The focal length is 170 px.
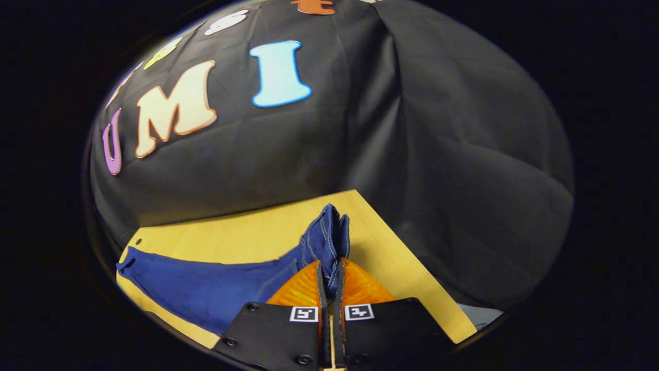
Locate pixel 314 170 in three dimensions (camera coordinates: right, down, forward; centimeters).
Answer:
(-5.2, -7.0, 52.6)

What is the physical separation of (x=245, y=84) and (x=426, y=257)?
1.051 metres

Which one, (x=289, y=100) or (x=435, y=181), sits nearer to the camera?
(x=289, y=100)

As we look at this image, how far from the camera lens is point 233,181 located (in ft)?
1.479

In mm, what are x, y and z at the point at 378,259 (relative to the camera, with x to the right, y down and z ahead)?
(91, 151, 278)

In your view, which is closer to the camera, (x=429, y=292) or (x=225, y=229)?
(x=429, y=292)

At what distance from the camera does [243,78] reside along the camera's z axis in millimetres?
334

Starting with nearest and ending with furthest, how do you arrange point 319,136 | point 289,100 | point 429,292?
1. point 429,292
2. point 289,100
3. point 319,136

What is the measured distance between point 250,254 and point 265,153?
31.6 centimetres

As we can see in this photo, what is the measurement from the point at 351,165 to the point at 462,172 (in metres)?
0.395

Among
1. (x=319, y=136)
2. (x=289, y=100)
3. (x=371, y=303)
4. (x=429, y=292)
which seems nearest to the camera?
(x=371, y=303)

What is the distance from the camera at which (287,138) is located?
451 mm

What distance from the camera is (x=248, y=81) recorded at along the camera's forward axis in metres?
0.344

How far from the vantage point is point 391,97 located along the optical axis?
0.510 m

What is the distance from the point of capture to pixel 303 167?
0.508 m

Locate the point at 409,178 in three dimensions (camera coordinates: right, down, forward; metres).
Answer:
(0.340, -0.058, 0.656)

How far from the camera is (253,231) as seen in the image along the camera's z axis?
410 millimetres

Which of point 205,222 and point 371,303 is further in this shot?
point 205,222

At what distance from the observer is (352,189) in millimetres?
614

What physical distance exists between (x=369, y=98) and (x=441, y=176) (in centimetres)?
40.8

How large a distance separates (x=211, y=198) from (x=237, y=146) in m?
0.222

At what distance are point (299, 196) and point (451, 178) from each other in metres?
0.536

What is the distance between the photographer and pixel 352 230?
0.374 meters
